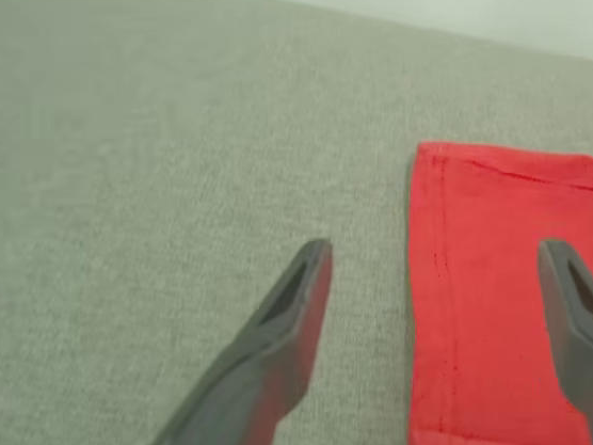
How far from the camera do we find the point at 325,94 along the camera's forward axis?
307mm

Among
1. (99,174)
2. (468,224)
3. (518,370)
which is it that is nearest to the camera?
(518,370)

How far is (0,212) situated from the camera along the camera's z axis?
0.820 ft

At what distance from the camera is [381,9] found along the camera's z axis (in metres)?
0.542

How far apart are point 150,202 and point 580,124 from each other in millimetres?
248

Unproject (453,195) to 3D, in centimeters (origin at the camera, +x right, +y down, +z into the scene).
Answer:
(7.4, -1.3, 24.3)

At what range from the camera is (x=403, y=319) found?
8.19 inches

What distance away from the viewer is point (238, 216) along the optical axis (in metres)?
0.244

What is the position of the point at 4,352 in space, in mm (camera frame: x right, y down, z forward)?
(-99, 45, 208)

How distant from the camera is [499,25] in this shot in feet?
1.727

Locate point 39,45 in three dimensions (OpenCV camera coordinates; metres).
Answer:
(-0.148, -0.105, 0.342)

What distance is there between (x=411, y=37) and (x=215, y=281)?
24.1 centimetres

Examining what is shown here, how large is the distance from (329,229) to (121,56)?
0.180 metres

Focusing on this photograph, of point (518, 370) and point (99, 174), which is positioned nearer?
point (518, 370)

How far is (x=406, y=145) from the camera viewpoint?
0.276 metres

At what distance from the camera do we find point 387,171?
0.860 feet

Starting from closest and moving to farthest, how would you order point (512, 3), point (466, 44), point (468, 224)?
point (468, 224) → point (466, 44) → point (512, 3)

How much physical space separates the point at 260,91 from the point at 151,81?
0.194ft

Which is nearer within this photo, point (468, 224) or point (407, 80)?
point (468, 224)

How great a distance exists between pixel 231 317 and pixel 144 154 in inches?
4.04

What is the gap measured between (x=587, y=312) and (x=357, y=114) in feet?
0.751

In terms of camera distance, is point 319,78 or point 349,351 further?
point 319,78

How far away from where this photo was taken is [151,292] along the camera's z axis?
0.220 m
